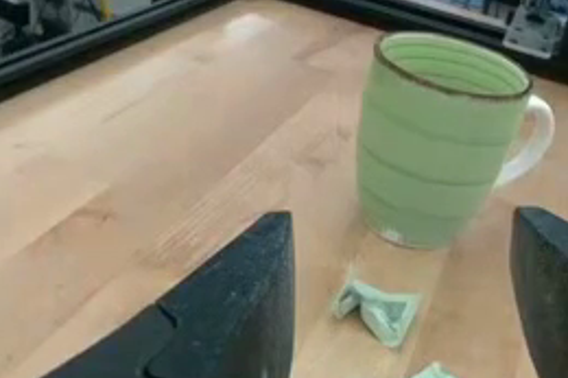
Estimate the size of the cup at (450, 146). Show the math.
True size ≈ 12.1 cm
Opposite edges: (428, 248), (473, 46)
Size in the image = √((473 − 428)² + (248 − 46)²) = 207 px
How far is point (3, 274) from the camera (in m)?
0.32
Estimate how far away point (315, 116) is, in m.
0.54
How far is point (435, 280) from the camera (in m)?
0.38
